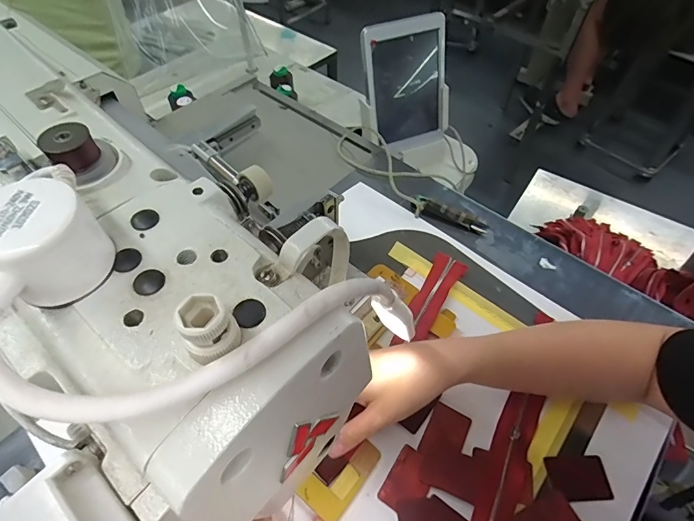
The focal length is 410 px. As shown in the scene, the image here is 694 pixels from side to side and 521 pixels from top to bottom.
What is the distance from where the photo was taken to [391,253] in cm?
50.4

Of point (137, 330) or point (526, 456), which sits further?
point (526, 456)

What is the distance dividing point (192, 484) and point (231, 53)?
3.296 ft

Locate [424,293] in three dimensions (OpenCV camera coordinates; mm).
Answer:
(89, 37, 471)

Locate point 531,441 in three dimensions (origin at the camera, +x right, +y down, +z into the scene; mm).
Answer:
(168, 165, 375)

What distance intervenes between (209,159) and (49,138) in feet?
0.86

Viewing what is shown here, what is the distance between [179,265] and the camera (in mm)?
172

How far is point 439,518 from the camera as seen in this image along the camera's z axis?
339 mm

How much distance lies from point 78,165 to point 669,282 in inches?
34.74

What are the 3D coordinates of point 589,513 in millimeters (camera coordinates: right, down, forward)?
(204, 213, 346)

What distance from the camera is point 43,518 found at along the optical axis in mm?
129

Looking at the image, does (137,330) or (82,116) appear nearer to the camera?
(137,330)

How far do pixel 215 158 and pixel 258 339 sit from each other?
1.179 feet

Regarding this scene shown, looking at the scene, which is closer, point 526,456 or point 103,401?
point 103,401

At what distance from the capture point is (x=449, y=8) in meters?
1.83

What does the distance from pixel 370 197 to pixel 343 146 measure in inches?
5.33

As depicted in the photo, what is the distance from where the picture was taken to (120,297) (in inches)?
6.35

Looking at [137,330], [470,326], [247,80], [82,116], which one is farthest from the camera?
[247,80]

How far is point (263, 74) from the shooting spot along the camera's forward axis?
1011mm

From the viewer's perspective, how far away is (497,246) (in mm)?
516

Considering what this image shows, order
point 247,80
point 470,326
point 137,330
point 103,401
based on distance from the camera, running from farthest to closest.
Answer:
point 247,80 → point 470,326 → point 137,330 → point 103,401

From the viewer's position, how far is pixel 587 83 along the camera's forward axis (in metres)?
2.19

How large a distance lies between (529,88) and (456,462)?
91.00 inches
